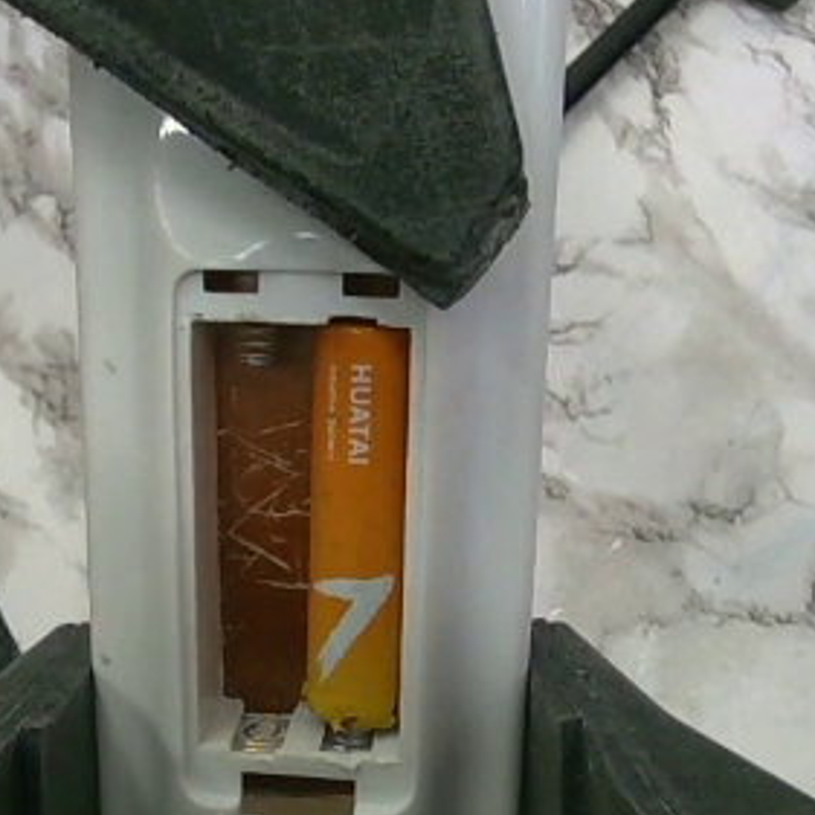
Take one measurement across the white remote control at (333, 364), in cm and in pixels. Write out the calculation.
Real size ≈ 4.7 cm
Opposite edges: (81, 350), (544, 376)
Size in the image = √((544 − 81)² + (376 − 350)²) = 464 px
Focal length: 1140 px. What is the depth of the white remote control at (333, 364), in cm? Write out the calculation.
Depth = focal length × real size / size in the image = 1140 × 4.7 / 464 = 11.5 cm
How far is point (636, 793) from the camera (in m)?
0.088
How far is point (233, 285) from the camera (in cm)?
11.1
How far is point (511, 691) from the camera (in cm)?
12.2
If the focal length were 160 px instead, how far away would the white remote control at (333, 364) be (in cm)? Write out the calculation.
Depth = focal length × real size / size in the image = 160 × 4.7 / 464 = 1.6 cm
